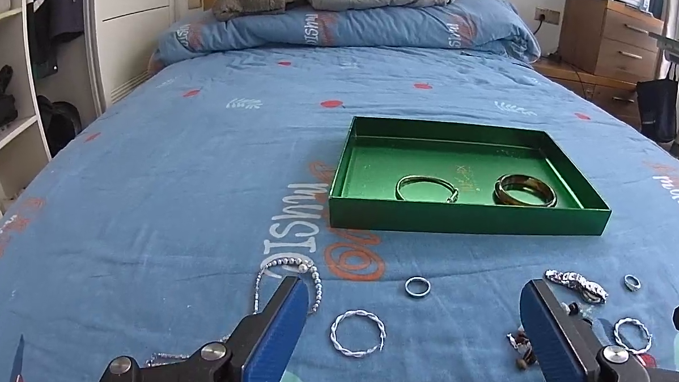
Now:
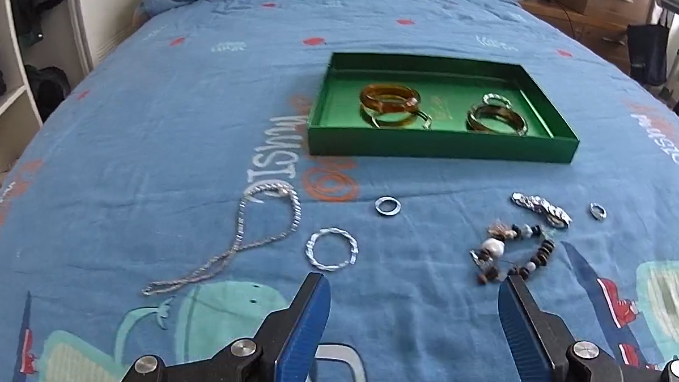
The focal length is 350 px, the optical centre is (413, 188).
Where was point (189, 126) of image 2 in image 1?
[201, 185]
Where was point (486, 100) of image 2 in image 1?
[513, 170]
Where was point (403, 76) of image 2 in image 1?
[425, 144]
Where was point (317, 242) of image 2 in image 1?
[341, 325]
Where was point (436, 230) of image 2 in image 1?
[470, 313]
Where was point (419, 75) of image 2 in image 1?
[442, 143]
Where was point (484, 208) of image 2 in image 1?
[519, 287]
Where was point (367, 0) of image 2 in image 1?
[383, 63]
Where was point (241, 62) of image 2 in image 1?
[257, 121]
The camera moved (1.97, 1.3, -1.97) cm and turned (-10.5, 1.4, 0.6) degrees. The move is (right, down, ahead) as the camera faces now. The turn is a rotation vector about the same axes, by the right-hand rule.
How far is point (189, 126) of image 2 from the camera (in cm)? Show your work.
Match in image 1: (201, 185)
Lens distortion: too large to triangulate
Depth ≈ 38.1 cm
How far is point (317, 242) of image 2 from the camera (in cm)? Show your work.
Match in image 1: (341, 325)
Lens distortion: too large to triangulate
Depth ≈ 27.5 cm
